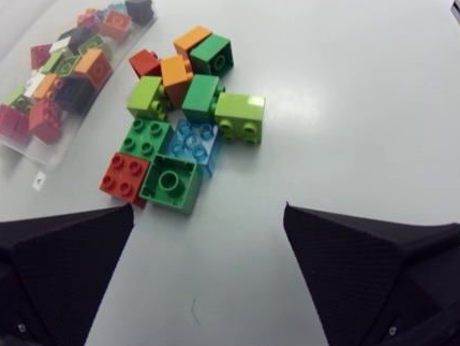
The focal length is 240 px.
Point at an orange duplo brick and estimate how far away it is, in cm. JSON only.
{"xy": [192, 38], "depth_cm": 19.8}
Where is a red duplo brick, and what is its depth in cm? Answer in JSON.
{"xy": [123, 178], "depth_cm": 16.2}
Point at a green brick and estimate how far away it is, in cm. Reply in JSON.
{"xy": [171, 186], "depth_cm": 16.5}
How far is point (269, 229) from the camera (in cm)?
14.9
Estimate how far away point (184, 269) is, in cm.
14.7
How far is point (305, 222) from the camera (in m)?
0.084
